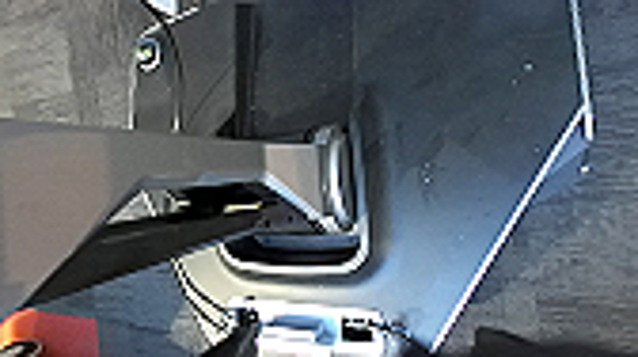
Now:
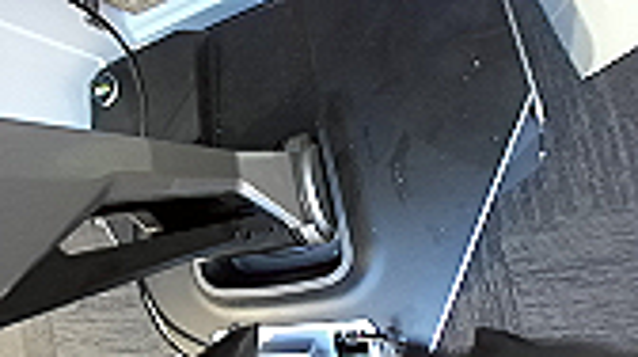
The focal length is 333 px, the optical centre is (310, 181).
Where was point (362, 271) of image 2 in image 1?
[377, 264]
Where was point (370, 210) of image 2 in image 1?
[392, 206]
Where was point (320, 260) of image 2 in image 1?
[339, 244]
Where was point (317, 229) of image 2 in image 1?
[335, 221]
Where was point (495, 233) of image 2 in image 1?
[522, 243]
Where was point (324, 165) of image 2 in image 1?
[352, 158]
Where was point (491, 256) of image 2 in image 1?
[513, 265]
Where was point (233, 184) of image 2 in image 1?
[259, 175]
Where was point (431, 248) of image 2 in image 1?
[448, 253]
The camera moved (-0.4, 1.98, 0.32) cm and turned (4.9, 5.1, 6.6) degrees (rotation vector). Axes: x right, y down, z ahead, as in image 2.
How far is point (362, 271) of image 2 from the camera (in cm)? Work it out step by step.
In image 1: (377, 264)
Lens distortion: small
Without the rotation = (377, 264) rotated by (-4.9, -5.1, -6.6) degrees = (359, 287)
Disparity in y = 287 − 271 = 16 px
Pixels from centre = 287 − 181 = 106 px
Depth = (focal length × move down − pixels from centre × move ahead) / disparity = (333 × 1.98 − 106 × 0.32) / 16 = (659.34 − 33.92) / 16 = 625.42 / 16 = 39.1 cm
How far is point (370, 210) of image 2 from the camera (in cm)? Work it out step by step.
In image 1: (392, 206)
Lens distortion: small
Without the rotation = (392, 206) rotated by (-4.9, -5.1, -6.6) degrees = (366, 226)
Disparity in y = 226 − 210 = 16 px
Pixels from centre = 226 − 181 = 45 px
Depth = (focal length × move down − pixels from centre × move ahead) / disparity = (333 × 1.98 − 45 × 0.32) / 16 = (659.34 − 14.4) / 16 = 644.94 / 16 = 40.3 cm
